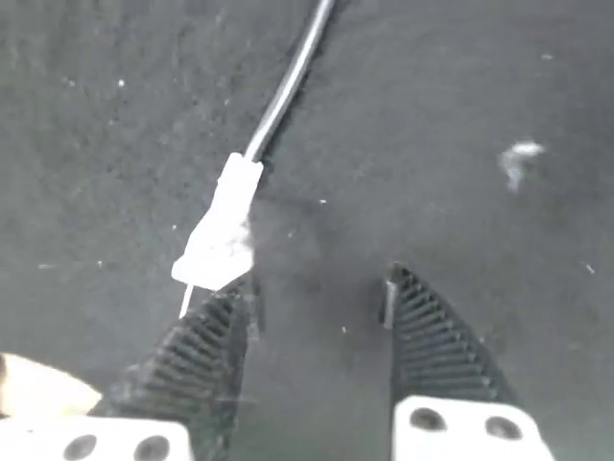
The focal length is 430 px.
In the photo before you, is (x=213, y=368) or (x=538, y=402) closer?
(x=213, y=368)

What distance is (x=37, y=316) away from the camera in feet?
0.456

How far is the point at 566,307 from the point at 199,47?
0.466ft

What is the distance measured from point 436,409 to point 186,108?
92 mm

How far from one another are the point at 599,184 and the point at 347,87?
0.082 m

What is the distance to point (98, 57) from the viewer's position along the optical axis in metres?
0.110

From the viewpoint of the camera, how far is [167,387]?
0.086 m

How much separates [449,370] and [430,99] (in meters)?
0.070

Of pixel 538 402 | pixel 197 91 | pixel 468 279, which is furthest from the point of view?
pixel 538 402

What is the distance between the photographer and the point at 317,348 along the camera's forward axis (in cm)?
15.0

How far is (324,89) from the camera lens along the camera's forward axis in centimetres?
11.6

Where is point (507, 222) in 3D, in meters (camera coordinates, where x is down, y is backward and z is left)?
(-0.001, -0.134, -0.063)

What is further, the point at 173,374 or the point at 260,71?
the point at 260,71

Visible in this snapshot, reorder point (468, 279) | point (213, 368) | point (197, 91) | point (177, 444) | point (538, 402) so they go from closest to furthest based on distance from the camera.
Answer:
1. point (177, 444)
2. point (213, 368)
3. point (197, 91)
4. point (468, 279)
5. point (538, 402)

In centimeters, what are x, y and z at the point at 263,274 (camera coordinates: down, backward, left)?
(1.6, -13.7, 1.2)

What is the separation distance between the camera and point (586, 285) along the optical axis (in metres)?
0.145

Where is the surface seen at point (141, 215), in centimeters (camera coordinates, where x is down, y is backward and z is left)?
(-0.3, -12.8, 4.7)

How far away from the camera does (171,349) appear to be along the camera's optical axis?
0.312ft

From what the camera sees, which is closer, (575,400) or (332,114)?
(332,114)

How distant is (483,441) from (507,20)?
99mm

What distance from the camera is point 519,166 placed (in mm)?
127

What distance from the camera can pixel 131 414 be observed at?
7.9cm

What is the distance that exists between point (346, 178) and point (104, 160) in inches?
2.67
